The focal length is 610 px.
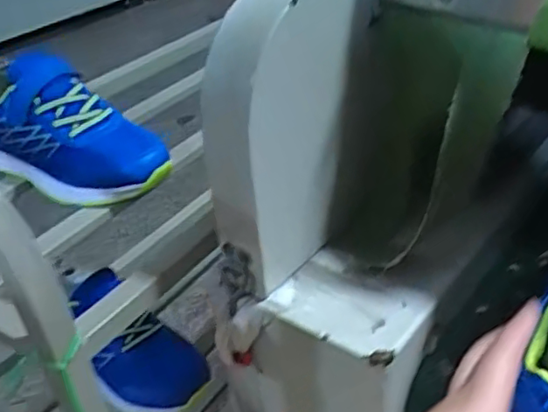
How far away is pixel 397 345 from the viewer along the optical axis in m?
0.392

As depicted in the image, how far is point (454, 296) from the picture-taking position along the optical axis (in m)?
0.446

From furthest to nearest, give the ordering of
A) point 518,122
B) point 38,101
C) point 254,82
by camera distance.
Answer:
1. point 518,122
2. point 38,101
3. point 254,82

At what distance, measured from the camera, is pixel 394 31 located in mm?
444

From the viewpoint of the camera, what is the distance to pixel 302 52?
388 millimetres

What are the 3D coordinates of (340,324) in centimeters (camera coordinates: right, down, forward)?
(4.5, 8.1, 41.1)

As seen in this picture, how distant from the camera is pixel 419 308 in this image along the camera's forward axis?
1.369 ft

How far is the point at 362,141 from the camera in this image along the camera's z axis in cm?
47.1

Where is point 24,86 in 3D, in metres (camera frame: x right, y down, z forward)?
(-0.193, -0.092, 0.492)

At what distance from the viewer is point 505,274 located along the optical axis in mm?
513

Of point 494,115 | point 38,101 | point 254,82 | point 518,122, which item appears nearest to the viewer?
point 254,82

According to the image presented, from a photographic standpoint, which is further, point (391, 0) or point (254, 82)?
point (391, 0)

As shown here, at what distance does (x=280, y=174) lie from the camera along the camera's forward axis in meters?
0.415

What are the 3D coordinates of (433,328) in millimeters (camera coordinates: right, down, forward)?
(115, 88, 430)

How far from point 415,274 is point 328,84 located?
5.92 inches

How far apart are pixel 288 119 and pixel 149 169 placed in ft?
0.450

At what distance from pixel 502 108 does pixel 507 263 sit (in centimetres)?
17.1

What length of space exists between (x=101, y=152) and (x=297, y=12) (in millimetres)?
202

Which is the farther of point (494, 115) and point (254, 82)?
point (494, 115)

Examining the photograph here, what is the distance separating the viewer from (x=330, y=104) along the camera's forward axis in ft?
1.437

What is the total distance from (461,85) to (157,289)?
24.4 cm

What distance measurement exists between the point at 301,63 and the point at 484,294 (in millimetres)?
245

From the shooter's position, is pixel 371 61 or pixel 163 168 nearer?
pixel 371 61
